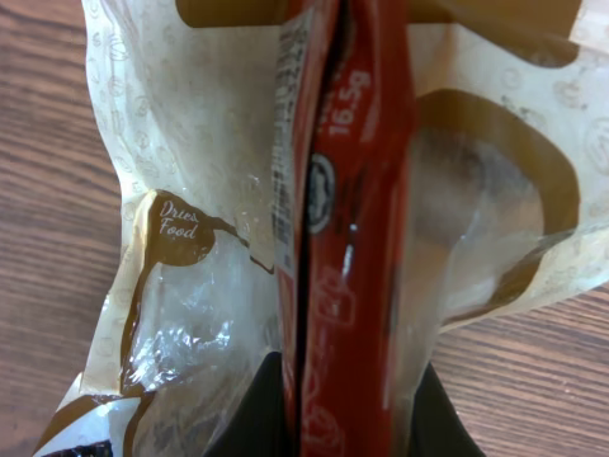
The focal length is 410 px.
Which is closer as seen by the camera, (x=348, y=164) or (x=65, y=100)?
(x=348, y=164)

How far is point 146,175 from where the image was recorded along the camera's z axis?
0.135m

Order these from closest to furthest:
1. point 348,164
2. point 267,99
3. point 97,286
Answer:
point 348,164 < point 267,99 < point 97,286

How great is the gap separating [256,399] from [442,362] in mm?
106

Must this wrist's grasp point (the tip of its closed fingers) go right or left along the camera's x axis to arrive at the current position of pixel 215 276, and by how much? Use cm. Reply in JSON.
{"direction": "left", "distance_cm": 3.5}

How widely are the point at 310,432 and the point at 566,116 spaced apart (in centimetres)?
12.3

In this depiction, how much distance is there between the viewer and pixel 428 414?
0.060 metres

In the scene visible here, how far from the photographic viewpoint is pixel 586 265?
5.30 inches

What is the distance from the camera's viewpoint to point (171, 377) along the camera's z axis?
14.2 cm

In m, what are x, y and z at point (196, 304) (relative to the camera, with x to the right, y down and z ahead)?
(-0.035, 0.024, 0.137)

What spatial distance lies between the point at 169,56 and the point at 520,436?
188 mm

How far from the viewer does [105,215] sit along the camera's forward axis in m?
0.147

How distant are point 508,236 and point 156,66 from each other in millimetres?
123

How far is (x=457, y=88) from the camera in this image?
126 millimetres

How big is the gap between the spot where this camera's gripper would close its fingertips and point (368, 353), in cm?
3.8

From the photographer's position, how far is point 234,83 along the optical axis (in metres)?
0.122

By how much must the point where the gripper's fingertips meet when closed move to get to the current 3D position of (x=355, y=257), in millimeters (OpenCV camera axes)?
(1, -30, -36)

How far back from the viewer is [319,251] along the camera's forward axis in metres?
0.061

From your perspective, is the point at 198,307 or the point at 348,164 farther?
the point at 198,307

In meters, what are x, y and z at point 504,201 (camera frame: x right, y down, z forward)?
(0.066, -0.009, 0.131)

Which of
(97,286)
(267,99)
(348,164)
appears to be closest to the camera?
(348,164)

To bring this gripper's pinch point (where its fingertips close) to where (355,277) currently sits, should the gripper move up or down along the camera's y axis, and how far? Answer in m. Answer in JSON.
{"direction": "up", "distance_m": 0.027}

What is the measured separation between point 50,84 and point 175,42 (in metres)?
0.046

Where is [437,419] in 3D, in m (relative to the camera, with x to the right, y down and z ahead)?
(0.020, 0.028, 0.059)

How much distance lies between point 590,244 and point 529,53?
6.7 cm

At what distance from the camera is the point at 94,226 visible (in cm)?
14.8
